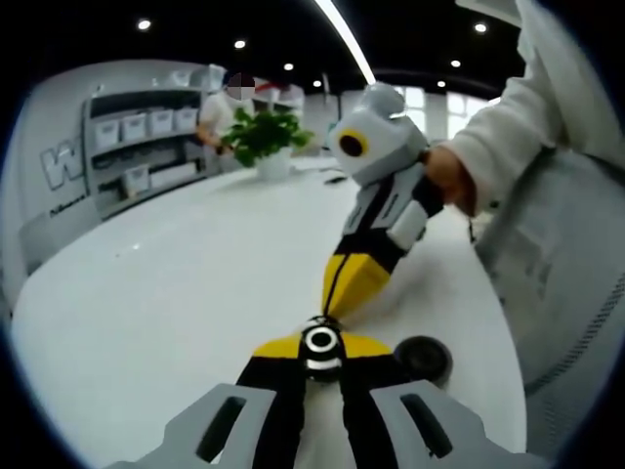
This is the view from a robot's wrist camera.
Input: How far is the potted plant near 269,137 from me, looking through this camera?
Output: About 26.7 inches
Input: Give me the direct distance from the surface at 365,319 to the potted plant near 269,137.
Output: About 28.1 inches
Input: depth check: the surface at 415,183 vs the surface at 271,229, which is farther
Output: The surface at 271,229
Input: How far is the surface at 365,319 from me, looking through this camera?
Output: About 6.2 inches
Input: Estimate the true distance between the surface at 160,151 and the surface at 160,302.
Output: About 108.9 inches
